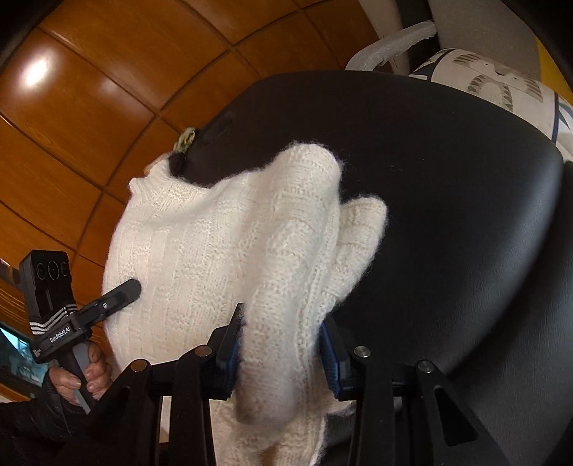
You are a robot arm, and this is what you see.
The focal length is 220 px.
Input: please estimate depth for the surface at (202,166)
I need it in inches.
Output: approx. 16.7 inches
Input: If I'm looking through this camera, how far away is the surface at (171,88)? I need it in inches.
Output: approx. 24.7 inches
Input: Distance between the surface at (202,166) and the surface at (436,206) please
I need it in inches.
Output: approx. 17.1 inches
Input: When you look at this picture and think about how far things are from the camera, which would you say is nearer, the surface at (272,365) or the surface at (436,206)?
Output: the surface at (272,365)
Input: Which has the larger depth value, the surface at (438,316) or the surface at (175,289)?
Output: the surface at (175,289)
